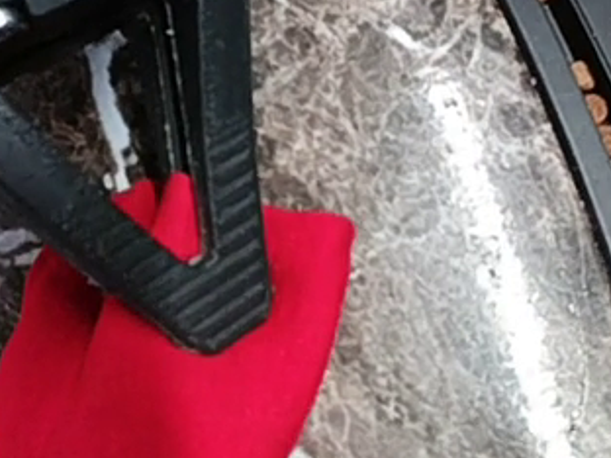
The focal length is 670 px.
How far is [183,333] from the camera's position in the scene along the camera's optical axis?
107mm

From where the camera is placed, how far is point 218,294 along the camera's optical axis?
109 mm

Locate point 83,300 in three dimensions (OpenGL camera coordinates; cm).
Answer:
(-4.4, -1.4, -12.7)

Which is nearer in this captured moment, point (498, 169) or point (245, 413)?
point (245, 413)

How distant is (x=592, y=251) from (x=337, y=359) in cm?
5.9

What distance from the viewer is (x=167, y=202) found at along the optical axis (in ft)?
0.36

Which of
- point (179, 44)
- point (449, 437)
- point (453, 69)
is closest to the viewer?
point (179, 44)

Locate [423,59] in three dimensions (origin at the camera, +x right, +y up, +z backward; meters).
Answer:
(0.028, 0.039, -0.151)

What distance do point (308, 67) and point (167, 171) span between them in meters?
0.05

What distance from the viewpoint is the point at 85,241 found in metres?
0.10

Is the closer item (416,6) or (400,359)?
(400,359)

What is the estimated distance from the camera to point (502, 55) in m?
0.15

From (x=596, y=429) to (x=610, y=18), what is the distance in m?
0.10

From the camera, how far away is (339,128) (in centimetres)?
14.7

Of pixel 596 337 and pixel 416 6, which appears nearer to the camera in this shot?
pixel 596 337

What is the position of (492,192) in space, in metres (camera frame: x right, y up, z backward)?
(0.040, 0.007, -0.141)

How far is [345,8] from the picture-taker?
15.7cm

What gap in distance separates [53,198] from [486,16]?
0.366 feet

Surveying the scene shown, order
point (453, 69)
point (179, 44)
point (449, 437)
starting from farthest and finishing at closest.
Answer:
point (453, 69) > point (449, 437) > point (179, 44)

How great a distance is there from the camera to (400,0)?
0.16 m

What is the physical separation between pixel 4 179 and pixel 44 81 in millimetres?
78

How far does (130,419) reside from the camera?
0.349 ft

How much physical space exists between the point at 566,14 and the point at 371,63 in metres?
0.05
